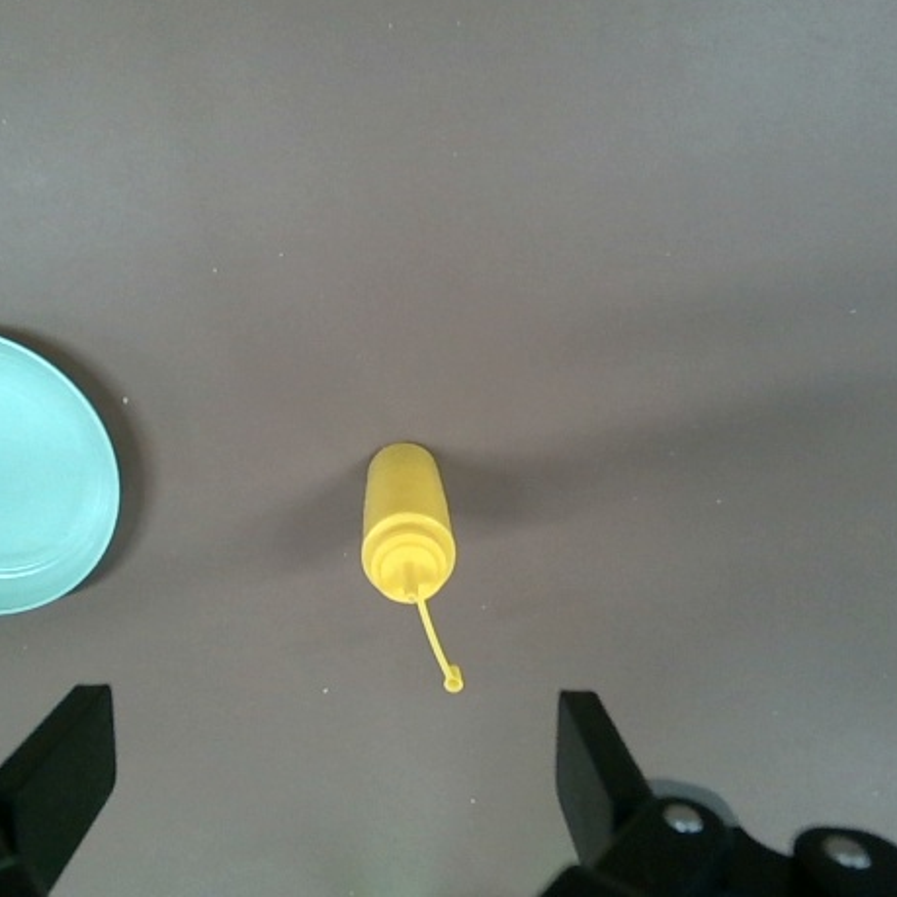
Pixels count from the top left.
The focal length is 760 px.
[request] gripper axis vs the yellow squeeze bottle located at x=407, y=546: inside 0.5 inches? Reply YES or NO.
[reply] NO
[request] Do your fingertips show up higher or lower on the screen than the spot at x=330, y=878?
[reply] higher
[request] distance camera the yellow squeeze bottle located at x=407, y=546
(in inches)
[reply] 14.7
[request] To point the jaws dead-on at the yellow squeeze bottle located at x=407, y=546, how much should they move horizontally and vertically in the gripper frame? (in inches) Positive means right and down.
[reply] (0.8, 0.8)
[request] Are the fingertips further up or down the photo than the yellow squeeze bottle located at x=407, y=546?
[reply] down
